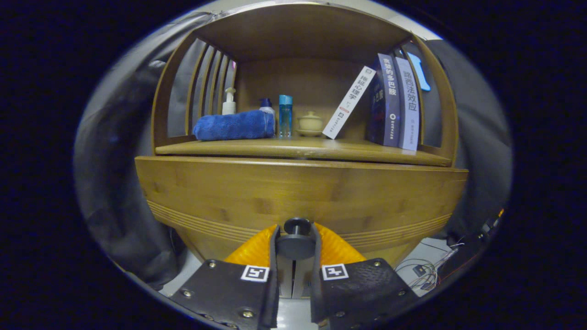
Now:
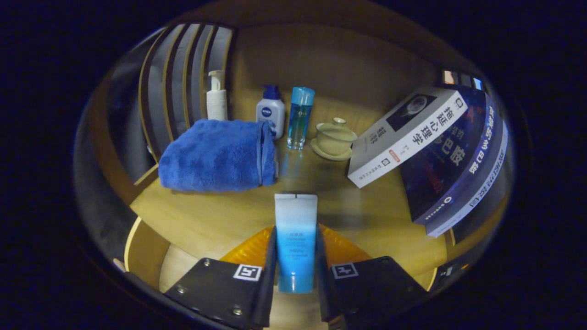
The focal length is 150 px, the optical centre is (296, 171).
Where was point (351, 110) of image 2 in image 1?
[319, 110]
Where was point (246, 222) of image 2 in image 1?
[257, 141]
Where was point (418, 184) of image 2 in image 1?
[377, 130]
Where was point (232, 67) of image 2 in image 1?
[238, 90]
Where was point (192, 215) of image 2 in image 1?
[217, 142]
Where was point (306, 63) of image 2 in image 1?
[285, 85]
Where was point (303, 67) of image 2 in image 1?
[284, 88]
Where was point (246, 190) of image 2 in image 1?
[256, 139]
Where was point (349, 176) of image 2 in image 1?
[324, 133]
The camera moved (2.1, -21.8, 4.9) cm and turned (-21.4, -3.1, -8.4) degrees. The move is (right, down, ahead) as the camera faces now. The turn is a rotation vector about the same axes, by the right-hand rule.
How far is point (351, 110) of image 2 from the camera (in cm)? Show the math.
Same point in image 1: (319, 110)
Lens distortion: too large to triangulate
Depth by eye ≈ 29.2 cm
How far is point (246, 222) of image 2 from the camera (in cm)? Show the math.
Same point in image 1: (257, 141)
Lens distortion: too large to triangulate
Depth by eye ≈ 15.7 cm
